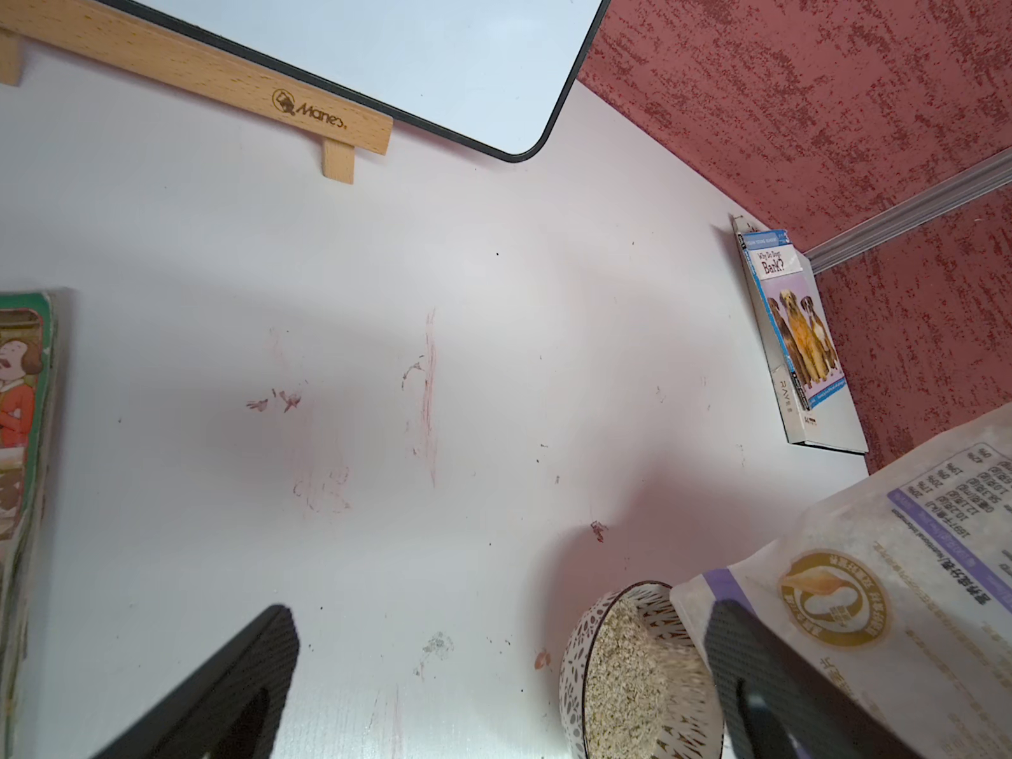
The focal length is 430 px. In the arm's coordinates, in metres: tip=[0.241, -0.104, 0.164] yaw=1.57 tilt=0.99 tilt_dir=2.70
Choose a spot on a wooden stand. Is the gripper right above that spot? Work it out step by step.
Wooden stand: pixel (84, 27)
Where the gripper would land: (332, 592)
Error right in the picture ≈ -0.143 m
Error up in the picture ≈ 0.208 m
Picture right, in the arm's axes = (cos(yaw), sin(yaw)) = (cos(1.57), sin(1.57)) = (0.001, 1.000)
Picture up, in the arm's axes = (-sin(yaw), cos(yaw)) = (-1.000, 0.001)
Move = error right × picture right + error up × picture up = -0.143 × (0.001, 1.000) + 0.208 × (-1.000, 0.001) = (-0.208, -0.143) m
Target = tip + move = (0.241, -0.104) + (-0.208, -0.143) = (0.033, -0.247) m
Length of the move = √((-0.208)² + (-0.143)²) = 0.252 m
Lined up (within 0.02 m)? 0.252 ≥ 0.02, so no
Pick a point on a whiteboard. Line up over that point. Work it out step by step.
Whiteboard: pixel (470, 70)
Where the gripper would land: (332, 592)
Error right in the picture ≈ 0.021 m
Error up in the picture ≈ 0.273 m
Picture right, in the arm's axes = (cos(yaw), sin(yaw)) = (cos(1.57), sin(1.57)) = (0.001, 1.000)
Picture up, in the arm's axes = (-sin(yaw), cos(yaw)) = (-1.000, 0.001)
Move = error right × picture right + error up × picture up = 0.021 × (0.001, 1.000) + 0.273 × (-1.000, 0.001) = (-0.273, 0.021) m
Target = tip + move = (0.241, -0.104) + (-0.273, 0.021) = (-0.032, -0.083) m
Length of the move = √((-0.273)² + 0.021²) = 0.274 m
Lined up already (within 0.02 m)? 0.274 ≥ 0.02, so no
